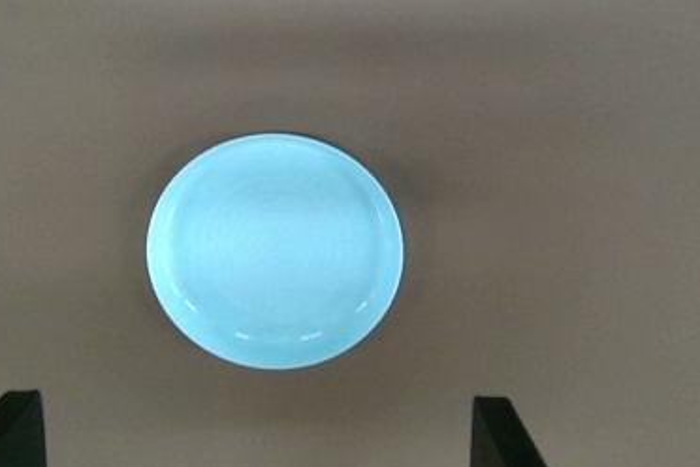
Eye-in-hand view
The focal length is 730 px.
How wide is the plate, so I know how far to open the claw (cm)?
18.5
Estimate the camera's range to the plate. (Unit: cm)
53.7
